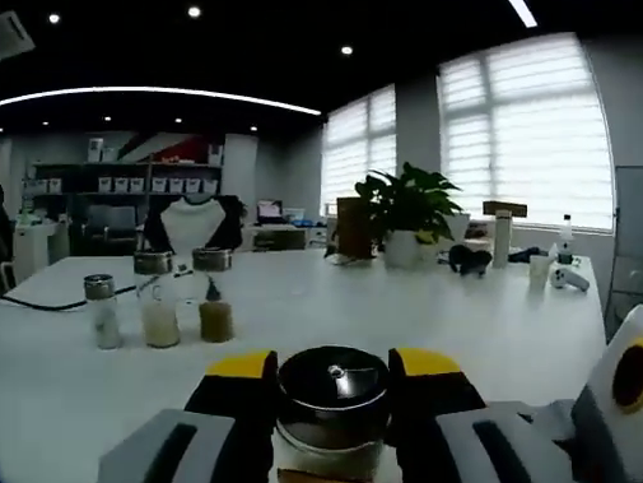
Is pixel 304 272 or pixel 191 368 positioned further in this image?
pixel 304 272

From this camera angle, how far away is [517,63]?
153.2cm

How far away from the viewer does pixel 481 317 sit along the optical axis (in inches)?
16.04

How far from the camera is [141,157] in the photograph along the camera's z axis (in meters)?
4.17

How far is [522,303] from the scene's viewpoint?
45.1 centimetres

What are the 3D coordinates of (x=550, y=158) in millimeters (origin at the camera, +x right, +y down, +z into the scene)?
(1831, -653, 1481)

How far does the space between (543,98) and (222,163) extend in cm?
507.9

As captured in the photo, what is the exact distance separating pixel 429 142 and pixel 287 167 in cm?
368.5

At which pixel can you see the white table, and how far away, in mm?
[302, 306], 497 mm

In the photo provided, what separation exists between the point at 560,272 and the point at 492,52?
2484 millimetres

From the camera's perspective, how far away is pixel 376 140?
3345mm

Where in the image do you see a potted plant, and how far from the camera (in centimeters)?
(410,204), 85.8 centimeters

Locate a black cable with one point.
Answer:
[42,307]

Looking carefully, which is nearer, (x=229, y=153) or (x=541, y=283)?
(x=541, y=283)

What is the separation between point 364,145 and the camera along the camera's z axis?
3537mm

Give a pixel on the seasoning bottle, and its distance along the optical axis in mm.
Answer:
[334, 399], 81 mm

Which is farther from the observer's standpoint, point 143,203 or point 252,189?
point 252,189

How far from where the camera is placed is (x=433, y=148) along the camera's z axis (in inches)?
99.45

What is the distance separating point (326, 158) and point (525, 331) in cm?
434.5

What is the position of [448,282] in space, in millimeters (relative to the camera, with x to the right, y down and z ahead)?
(352, 116, 678)

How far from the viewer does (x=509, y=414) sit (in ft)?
0.15
